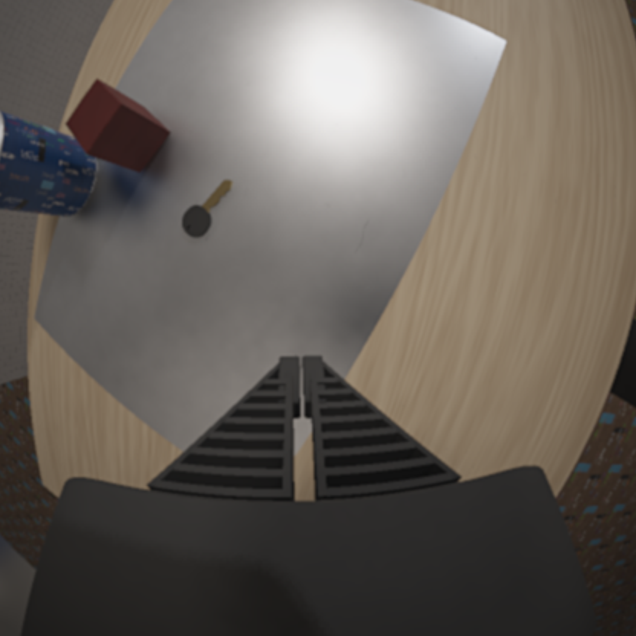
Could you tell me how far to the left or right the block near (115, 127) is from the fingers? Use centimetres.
Left: 12.2 cm.
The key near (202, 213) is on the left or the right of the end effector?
Left.
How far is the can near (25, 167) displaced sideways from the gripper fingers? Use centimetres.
Left: 19.5 cm.
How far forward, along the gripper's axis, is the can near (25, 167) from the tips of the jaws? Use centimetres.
11.2 cm.
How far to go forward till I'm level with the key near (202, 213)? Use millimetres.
138 mm.
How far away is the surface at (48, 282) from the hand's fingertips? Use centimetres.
30.2 cm.
